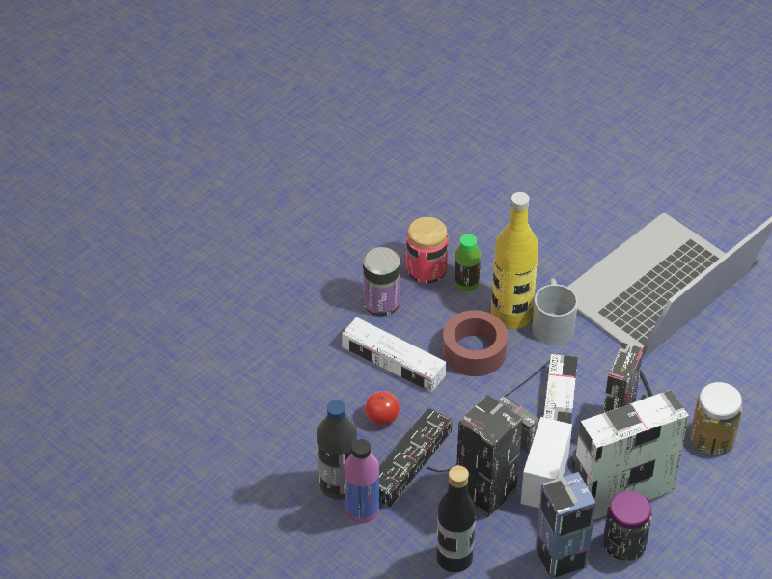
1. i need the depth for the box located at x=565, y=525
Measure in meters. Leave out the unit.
2.92
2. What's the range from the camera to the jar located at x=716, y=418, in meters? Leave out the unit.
3.12
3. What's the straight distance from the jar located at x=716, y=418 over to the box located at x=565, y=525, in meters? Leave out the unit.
0.37
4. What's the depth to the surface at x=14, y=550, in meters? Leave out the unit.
3.06
